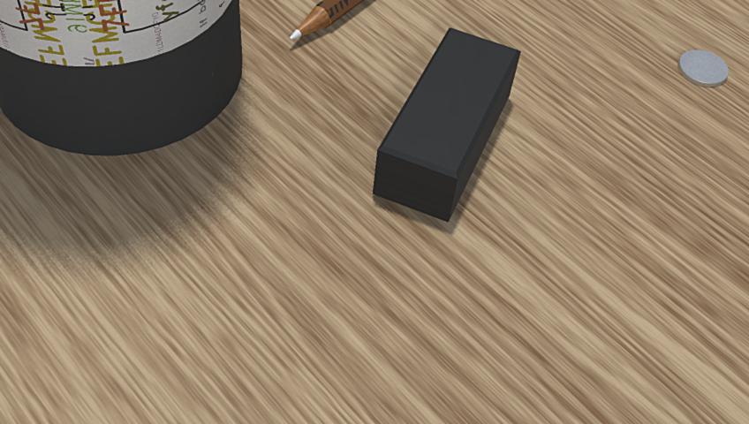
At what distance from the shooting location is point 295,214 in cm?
29.2

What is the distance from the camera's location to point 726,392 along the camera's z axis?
0.26 metres

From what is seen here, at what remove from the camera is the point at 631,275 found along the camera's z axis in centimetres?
28.7

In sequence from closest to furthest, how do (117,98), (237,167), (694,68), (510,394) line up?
(510,394) < (117,98) < (237,167) < (694,68)

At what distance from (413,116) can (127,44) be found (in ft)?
0.30

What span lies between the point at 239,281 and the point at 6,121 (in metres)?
0.10

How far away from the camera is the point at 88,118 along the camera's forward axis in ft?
0.95

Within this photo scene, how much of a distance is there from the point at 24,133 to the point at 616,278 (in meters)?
0.20

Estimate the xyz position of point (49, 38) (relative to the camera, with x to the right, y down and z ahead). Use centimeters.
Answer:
(-9.4, -5.0, 26.3)

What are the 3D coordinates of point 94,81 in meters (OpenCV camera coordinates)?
(-0.085, -0.040, 0.276)

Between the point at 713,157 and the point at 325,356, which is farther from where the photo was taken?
the point at 713,157

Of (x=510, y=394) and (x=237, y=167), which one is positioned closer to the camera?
(x=510, y=394)

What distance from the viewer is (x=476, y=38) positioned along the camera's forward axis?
12.43 inches

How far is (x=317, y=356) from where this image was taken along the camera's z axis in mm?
261

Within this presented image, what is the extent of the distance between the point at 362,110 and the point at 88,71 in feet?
0.32

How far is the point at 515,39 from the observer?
0.35m

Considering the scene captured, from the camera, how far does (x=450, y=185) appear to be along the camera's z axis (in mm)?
280
